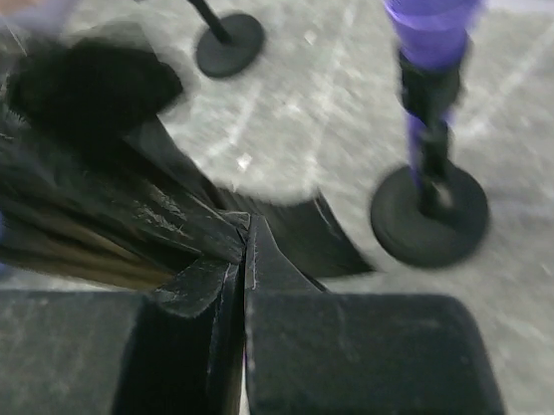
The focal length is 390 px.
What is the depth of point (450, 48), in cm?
21.2
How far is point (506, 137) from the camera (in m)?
0.405
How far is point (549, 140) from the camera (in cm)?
39.0
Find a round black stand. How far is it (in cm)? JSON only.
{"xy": [428, 243], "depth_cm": 38.4}
